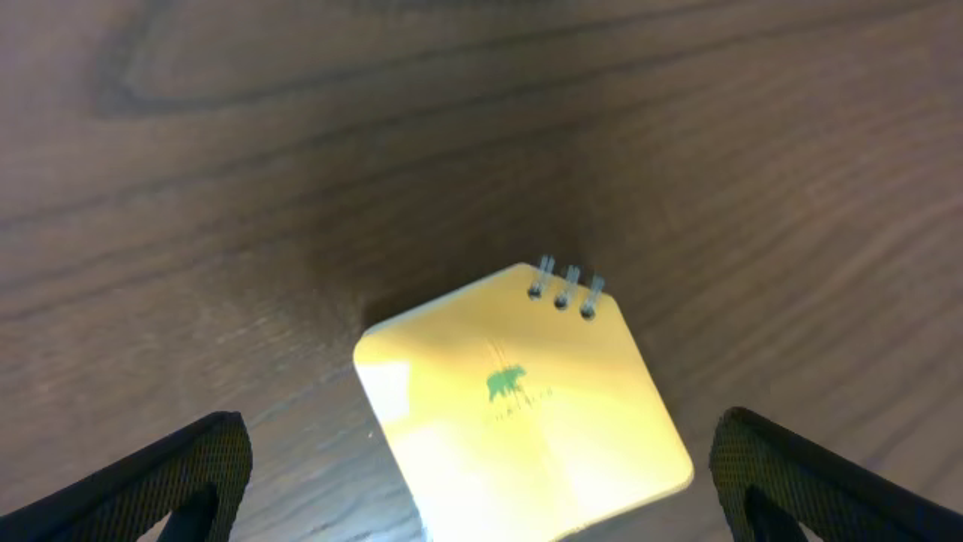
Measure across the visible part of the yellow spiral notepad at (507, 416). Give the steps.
Real size ≈ 7.8 cm
Endpoints: (398, 464), (640, 358)
Size in pixels = √((640 - 398)² + (464 - 358)²) = 264 px
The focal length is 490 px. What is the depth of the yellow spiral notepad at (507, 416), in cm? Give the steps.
Distance from the camera = focal length · real size / size in pixels = 490 · 7.8 / 264 = 14.5 cm
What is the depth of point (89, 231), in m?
0.160
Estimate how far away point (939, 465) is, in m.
0.169
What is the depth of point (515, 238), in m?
0.167
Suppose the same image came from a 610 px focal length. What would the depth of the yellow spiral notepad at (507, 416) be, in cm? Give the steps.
Distance from the camera = focal length · real size / size in pixels = 610 · 7.8 / 264 = 18.0 cm
